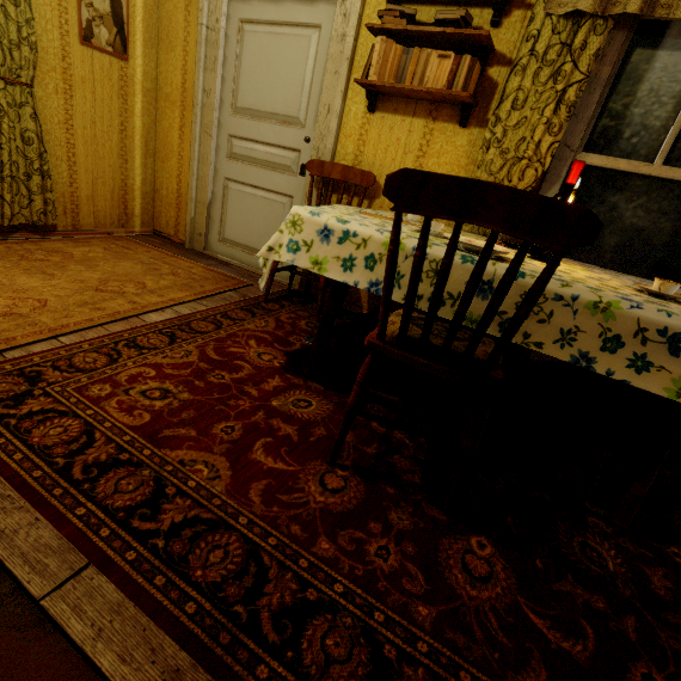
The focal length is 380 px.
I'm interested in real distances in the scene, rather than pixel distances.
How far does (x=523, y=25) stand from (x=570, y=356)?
7.12 feet

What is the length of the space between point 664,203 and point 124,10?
4318 mm

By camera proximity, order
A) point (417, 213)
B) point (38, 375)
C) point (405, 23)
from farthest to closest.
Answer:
1. point (405, 23)
2. point (38, 375)
3. point (417, 213)

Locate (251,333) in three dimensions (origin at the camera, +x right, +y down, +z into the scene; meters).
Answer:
(-0.58, -0.04, 2.44)

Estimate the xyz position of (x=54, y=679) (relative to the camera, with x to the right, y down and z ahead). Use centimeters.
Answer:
(-60, 71, 78)

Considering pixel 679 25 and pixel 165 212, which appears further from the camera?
pixel 165 212

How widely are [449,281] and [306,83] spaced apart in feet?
8.23

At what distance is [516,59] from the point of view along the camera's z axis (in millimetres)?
2269

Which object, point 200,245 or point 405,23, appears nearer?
point 405,23

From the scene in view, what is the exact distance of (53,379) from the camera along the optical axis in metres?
1.59

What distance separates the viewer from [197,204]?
3.82 meters

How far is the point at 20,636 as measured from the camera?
830 mm

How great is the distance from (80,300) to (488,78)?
2.91 metres

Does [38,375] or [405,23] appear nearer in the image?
[38,375]

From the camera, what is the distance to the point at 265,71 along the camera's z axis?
3.18 meters

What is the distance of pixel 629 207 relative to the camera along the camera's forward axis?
238 cm

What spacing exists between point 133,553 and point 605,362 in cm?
158

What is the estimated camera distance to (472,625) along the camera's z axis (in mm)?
1072

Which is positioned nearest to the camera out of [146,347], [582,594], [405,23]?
[582,594]

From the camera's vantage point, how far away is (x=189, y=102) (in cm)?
355

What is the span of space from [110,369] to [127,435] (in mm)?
493

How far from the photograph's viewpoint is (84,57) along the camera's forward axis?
307 cm

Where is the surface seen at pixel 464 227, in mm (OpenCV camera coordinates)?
(830, -763, 2619)
